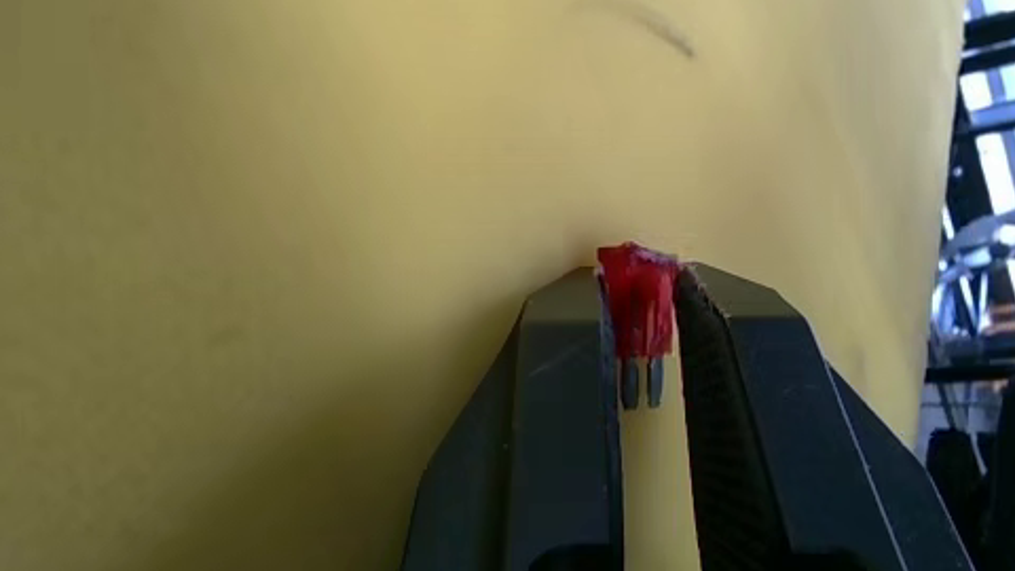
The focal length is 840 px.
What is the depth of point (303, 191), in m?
0.069
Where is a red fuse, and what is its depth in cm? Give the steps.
Pixel: (637, 303)
Opposite edges: (635, 245), (651, 407)
Size in pixels = √((651 − 635)² + (407 − 245)²) = 163 px
Actual size ≈ 2.0 cm
Distance = focal length × actual size ÷ size in pixels = 840 × 2.0 ÷ 163 = 10.3 cm
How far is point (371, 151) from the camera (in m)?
0.076
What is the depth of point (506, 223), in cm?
8.9
